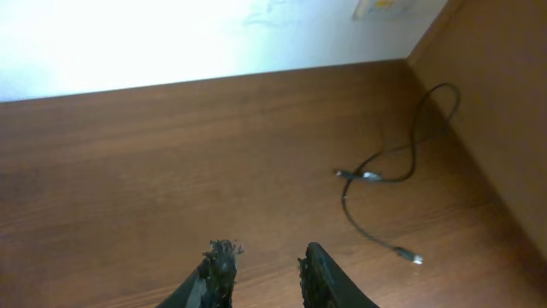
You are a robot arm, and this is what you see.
estimated depth of the spot at pixel (541,102) - 20 inches
camera range to the spot at pixel (423,210) - 21 inches
camera-nearest of the spot at pixel (304,30) and the spot at pixel (69,278) - the spot at pixel (69,278)
closer to camera (the spot at pixel (308,99) vs the spot at pixel (279,268)) - the spot at pixel (279,268)
the spot at pixel (304,30) distance from the spot at pixel (279,268) - 18 inches
distance camera to the spot at pixel (167,271) - 16 inches
